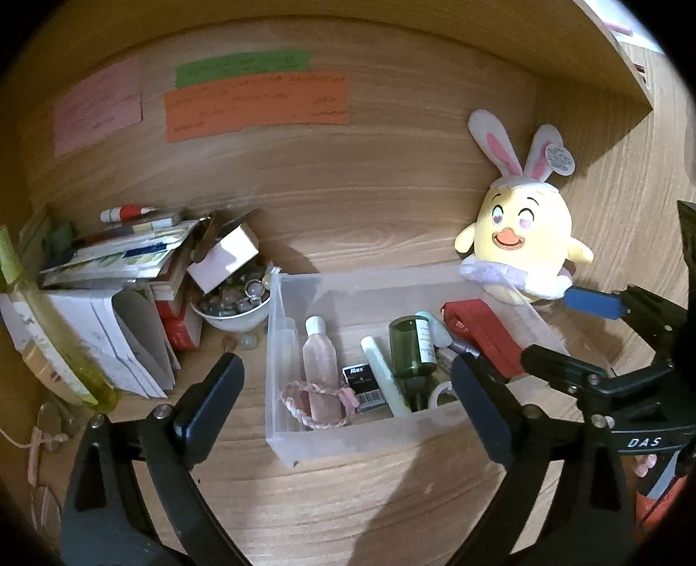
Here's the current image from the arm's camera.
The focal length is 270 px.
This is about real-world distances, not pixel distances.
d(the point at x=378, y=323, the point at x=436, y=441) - 6.1 inches
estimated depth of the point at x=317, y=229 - 13.2 inches
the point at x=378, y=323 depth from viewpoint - 12.3 inches
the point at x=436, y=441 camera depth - 7.7 inches
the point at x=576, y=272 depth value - 11.8 inches
